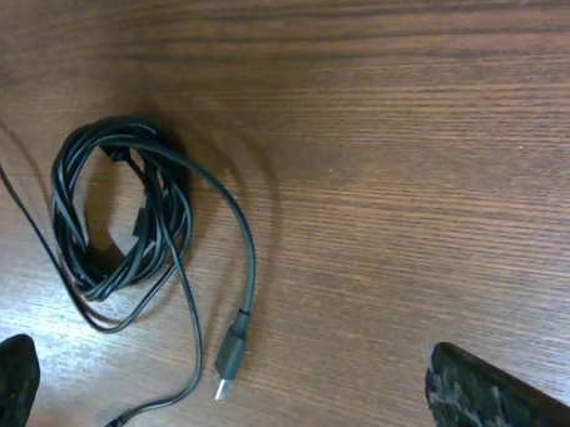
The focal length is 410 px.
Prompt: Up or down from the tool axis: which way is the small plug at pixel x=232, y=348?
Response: Down.

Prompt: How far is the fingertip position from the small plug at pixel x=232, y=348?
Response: 12.6 centimeters.

